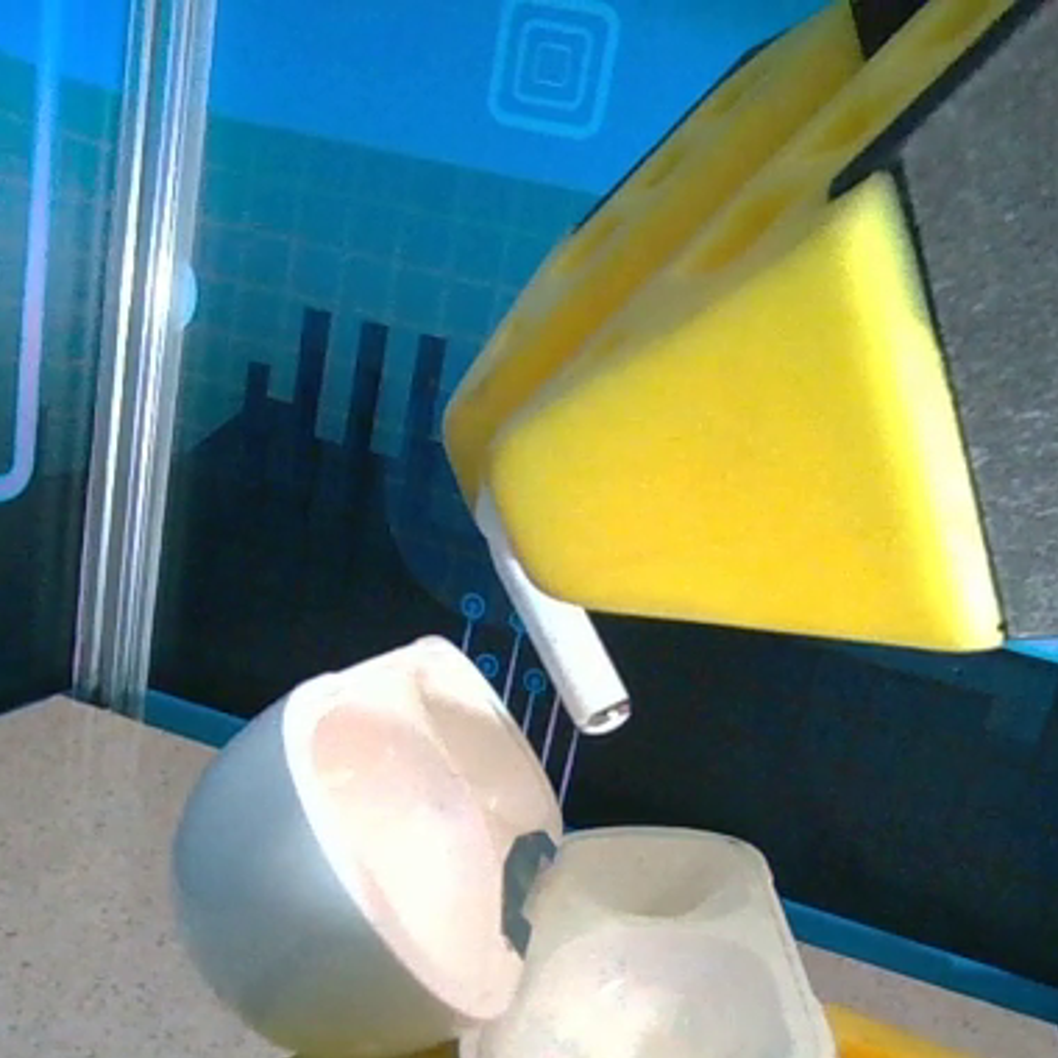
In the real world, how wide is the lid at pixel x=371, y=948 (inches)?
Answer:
0.9
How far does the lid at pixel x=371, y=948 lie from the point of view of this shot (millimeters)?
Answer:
56
